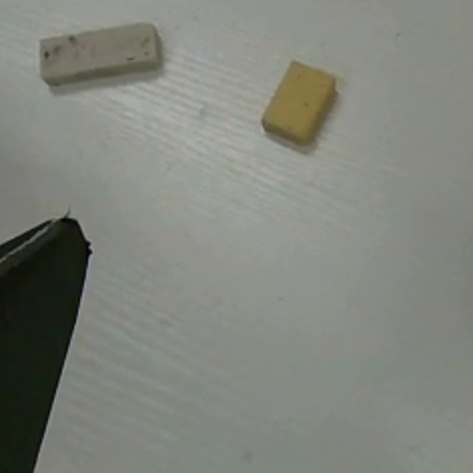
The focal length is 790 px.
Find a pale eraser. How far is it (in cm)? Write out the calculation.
Location: (121, 51)
Endpoints: (41, 63), (159, 44)
Apparent size = √((159 - 41)² + (63 - 44)²) = 120 px
True size ≈ 5.5 cm
Depth = focal length × true size / apparent size = 790 × 5.5 / 120 = 36.2 cm
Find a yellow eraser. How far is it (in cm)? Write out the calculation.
Location: (303, 101)
Endpoints: (284, 137), (318, 69)
Apparent size = √((318 - 284)² + (137 - 69)²) = 76 px
True size ≈ 3.5 cm
Depth = focal length × true size / apparent size = 790 × 3.5 / 76 = 36.4 cm
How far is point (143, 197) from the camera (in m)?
0.34
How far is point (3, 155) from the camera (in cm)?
35.5
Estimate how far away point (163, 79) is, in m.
0.37
